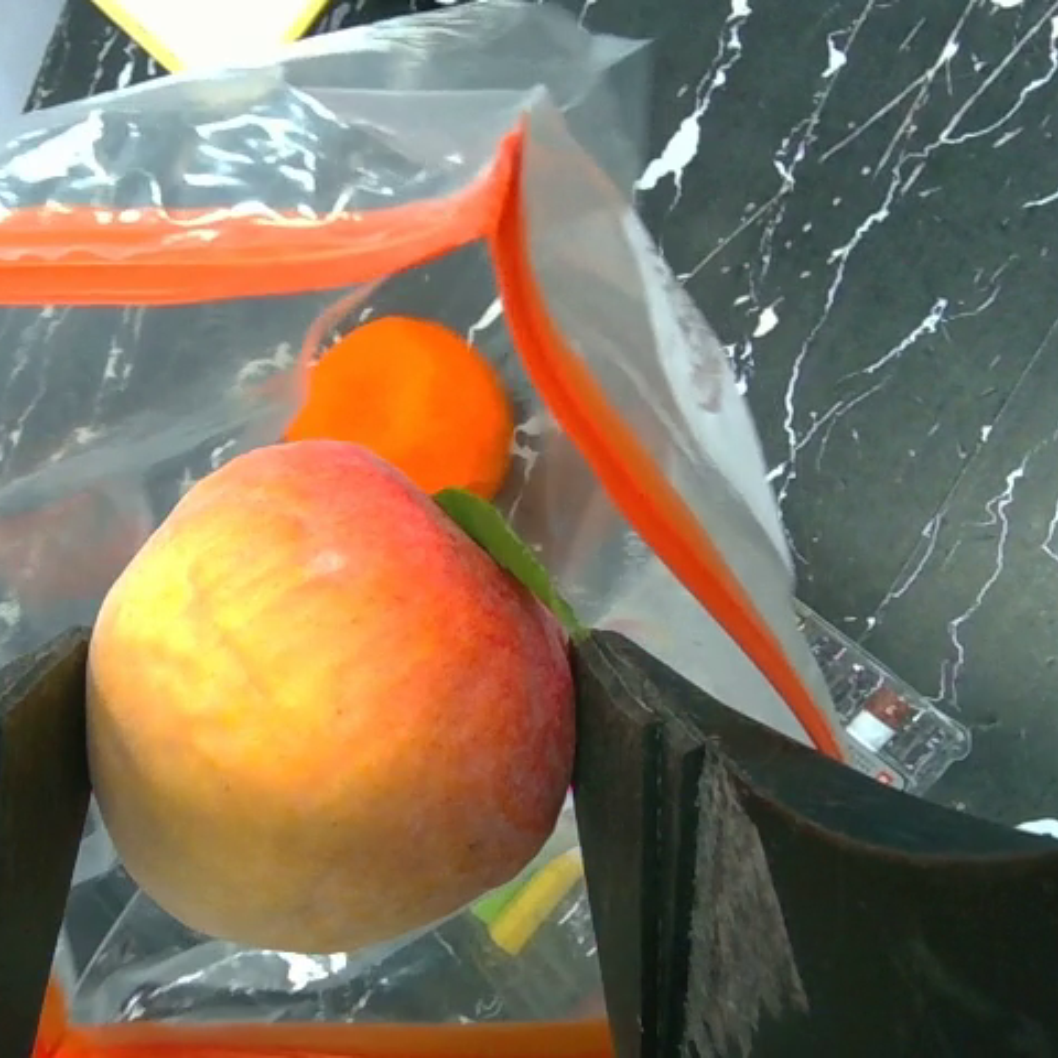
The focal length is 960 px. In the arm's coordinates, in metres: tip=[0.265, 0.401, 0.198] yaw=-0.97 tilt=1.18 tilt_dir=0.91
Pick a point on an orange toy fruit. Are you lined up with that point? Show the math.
Orange toy fruit: at (406, 393)
Where the gripper would land if it went straight down: (338, 649)
Error right in the image ≈ -0.057 m, after correcting for the viewing angle (in raw pixels, the point is right of the landing spot)
Error up in the image ≈ 0.085 m
Image right, in the arm's axes = (cos(yaw), sin(yaw)) = (cos(-0.97), sin(-0.97)) = (0.565, -0.825)
Image up, in the arm's axes = (-sin(yaw), cos(yaw)) = (0.825, 0.565)
Move = error right * image right + error up * image up = -0.057 * (0.565, -0.825) + 0.085 * (0.825, 0.565) = (0.038, 0.095) m
Goal = tip + move = (0.265, 0.401) + (0.038, 0.095) = (0.303, 0.496) m
Length of the move = sqrt(0.038^2 + 0.095^2) = 0.102 m
Lined up (within 0.02 m)? 0.102 >= 0.02, so no
